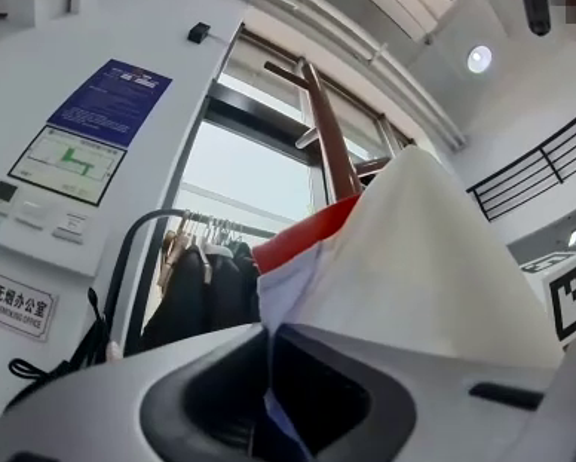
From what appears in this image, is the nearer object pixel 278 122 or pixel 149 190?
pixel 149 190

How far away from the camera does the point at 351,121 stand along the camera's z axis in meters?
2.831

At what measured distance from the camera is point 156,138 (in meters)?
0.639

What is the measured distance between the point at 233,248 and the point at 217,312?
0.542 ft

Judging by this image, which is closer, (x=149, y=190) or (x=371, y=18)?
(x=149, y=190)

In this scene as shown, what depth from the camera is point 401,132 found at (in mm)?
3694

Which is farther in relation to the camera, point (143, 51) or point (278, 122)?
point (278, 122)

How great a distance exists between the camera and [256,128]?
4.691ft

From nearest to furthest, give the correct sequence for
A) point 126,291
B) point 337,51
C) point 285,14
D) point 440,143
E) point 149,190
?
point 126,291 → point 149,190 → point 285,14 → point 337,51 → point 440,143

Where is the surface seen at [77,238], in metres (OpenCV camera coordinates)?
(-0.509, 0.028, 0.412)

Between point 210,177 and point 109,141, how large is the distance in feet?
2.023

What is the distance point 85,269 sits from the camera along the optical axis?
40.3 cm

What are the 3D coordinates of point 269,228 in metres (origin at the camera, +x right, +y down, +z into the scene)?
(-0.102, -0.016, 1.231)

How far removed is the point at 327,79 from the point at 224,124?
2.365m

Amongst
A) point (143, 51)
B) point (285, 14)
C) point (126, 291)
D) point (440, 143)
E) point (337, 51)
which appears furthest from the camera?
point (440, 143)

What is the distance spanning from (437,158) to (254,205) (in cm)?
351.6

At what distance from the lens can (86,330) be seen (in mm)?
362

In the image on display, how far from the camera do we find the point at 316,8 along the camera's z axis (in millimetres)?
2100

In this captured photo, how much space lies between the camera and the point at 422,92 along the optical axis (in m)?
3.137

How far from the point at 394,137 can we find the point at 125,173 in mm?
3530

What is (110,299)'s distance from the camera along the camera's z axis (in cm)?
38.8

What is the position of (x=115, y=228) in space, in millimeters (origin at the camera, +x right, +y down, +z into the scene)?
(-442, -1, 478)

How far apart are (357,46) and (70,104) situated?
3469mm
